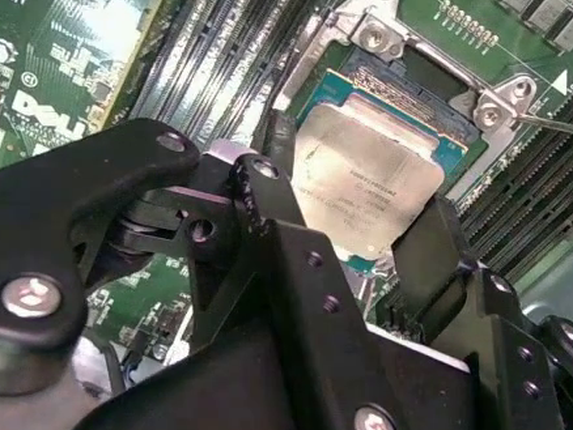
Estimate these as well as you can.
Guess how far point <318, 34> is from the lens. 6.4 inches.
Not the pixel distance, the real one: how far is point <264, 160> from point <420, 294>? 2.2 inches.
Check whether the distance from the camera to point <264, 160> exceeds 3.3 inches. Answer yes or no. Yes.
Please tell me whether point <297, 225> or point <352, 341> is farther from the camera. Point <297, 225>.
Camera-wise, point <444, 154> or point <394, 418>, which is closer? Point <394, 418>.
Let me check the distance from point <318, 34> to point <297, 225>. 3.4 inches.
